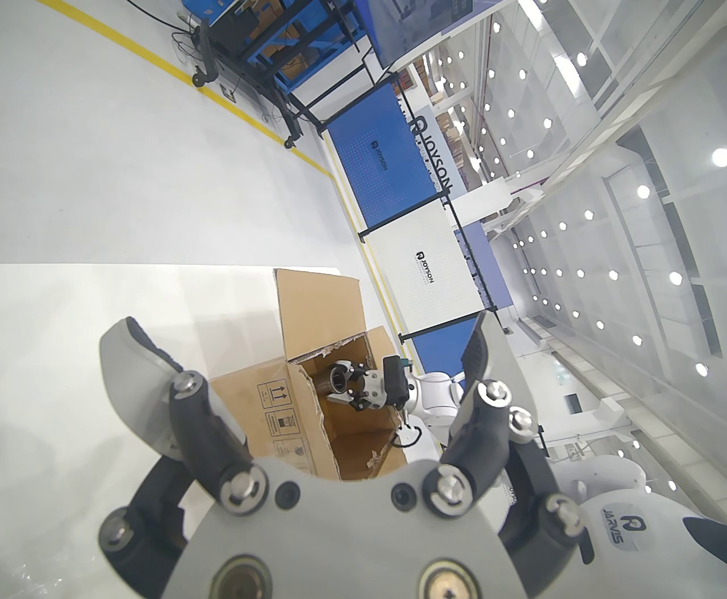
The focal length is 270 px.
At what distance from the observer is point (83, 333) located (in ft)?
0.949

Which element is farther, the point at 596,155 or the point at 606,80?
the point at 596,155

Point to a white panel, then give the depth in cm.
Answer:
(430,265), 308.5 cm

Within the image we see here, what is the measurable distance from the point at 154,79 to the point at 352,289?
1.725 m

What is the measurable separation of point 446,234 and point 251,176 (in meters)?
2.092

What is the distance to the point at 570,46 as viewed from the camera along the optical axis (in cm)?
332.2

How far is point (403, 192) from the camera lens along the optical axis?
10.161ft

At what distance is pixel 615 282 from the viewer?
464.3cm

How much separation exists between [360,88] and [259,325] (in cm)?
353.6

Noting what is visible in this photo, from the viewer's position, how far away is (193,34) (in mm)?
1683

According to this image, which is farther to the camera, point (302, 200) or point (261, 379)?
point (302, 200)

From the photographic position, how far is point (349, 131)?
3246 mm

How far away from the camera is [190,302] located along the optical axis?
1.398 ft

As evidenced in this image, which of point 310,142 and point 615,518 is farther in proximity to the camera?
point 310,142

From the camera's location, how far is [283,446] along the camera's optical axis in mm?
343

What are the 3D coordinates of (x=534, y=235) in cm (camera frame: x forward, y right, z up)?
(618.8, 435.9, 160.1)

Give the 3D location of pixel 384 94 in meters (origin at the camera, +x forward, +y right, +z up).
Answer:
(3.038, 0.420, 2.415)

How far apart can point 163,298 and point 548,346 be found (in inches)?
294.16

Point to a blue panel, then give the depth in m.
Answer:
[385,165], 3.128 m

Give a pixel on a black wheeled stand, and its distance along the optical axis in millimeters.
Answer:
[203,51], 1585 millimeters
